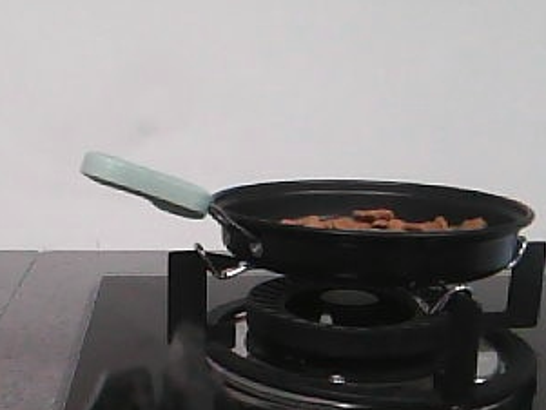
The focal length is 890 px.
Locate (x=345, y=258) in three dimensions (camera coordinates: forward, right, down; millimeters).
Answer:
(403, 32, 24)

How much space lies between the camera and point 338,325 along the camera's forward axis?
1.470ft

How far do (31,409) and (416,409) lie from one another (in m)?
0.182

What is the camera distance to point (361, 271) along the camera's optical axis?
0.406 meters

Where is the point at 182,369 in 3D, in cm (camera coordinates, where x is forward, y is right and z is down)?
(12.0, -1.2, 2.2)

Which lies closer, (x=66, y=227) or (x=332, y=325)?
(x=332, y=325)

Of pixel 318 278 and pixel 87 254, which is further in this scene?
pixel 87 254

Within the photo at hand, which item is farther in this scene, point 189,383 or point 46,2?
point 46,2

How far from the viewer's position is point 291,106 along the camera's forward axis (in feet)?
2.415

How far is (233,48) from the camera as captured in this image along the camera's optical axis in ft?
2.362

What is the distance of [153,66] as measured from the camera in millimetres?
716

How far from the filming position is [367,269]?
0.405 m

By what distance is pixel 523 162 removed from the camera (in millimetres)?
769

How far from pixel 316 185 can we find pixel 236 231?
5.27 inches

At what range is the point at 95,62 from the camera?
0.710 meters

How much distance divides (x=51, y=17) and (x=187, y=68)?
0.115m

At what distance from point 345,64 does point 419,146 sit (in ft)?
0.304

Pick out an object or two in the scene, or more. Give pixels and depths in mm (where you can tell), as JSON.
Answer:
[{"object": "black frying pan", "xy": [372, 225]}, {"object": "pale green handle", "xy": [146, 184], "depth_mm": 394}]
